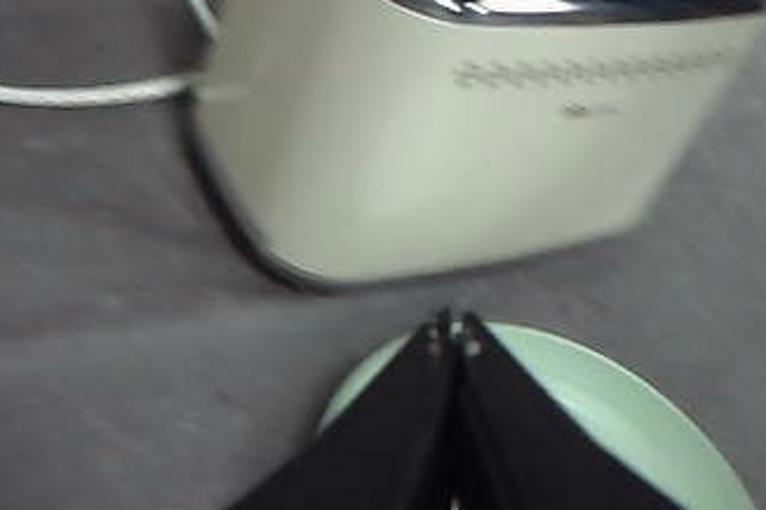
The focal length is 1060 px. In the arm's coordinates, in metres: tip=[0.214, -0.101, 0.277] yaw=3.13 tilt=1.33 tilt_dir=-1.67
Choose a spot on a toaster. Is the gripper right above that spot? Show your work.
Toaster: pixel (421, 106)
Going straight down, the gripper lands: below the image
Offset right in the image ≈ 0.036 m
Offset up in the image ≈ 0.264 m
Image right, in the arm's axes = (cos(yaw), sin(yaw)) = (cos(3.13), sin(3.13)) = (-1.000, 0.012)
Image up, in the arm's axes = (-sin(yaw), cos(yaw)) = (-0.012, -1.000)
Move = offset right · image right + offset up · image up = 0.036 · (-1.000, 0.012) + 0.264 · (-0.012, -1.000) = (-0.039, -0.264) m
New position = tip + move = (0.214, -0.101) + (-0.039, -0.264) = (0.175, -0.365) m
Length of the move = √((-0.039)² + (-0.264)²) = 0.267 m
Lined up (within 0.02 m)? 0.267 ≥ 0.02, so no
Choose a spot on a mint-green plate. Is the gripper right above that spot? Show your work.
Mint-green plate: pixel (630, 419)
Going straight down, the gripper lands: below the image
Offset right in the image ≈ 0.176 m
Offset up in the image ≈ 0.237 m
Image right, in the arm's axes = (cos(yaw), sin(yaw)) = (cos(3.13), sin(3.13)) = (-1.000, 0.012)
Image up, in the arm's axes = (-sin(yaw), cos(yaw)) = (-0.012, -1.000)
Move = offset right · image right + offset up · image up = 0.176 · (-1.000, 0.012) + 0.237 · (-0.012, -1.000) = (-0.179, -0.235) m
New position = tip + move = (0.214, -0.101) + (-0.179, -0.235) = (0.035, -0.336) m
Length of the move = √((-0.179)² + (-0.235)²) = 0.295 m
Lined up (within 0.02 m)? 0.295 ≥ 0.02, so no
